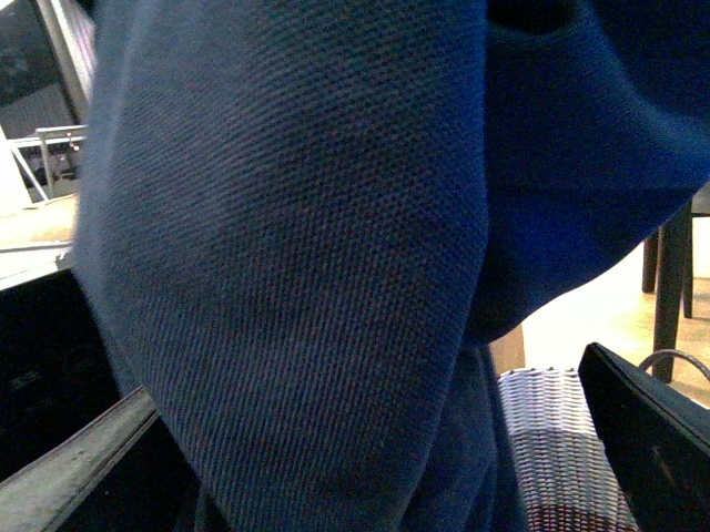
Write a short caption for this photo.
A dark blue cloth hangs close to the camera, with a room blurred behind it.

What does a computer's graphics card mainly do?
It mainly produces the images that are shown on the screen.

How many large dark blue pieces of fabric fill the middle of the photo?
There is one large dark blue piece of fabric.

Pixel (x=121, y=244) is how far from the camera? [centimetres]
6.8 centimeters

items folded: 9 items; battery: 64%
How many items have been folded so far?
9 items have been folded so far.

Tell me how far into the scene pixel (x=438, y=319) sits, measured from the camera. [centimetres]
6.4 centimeters

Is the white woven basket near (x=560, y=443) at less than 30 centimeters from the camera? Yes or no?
no

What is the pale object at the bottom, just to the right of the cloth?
It is a white woven basket.

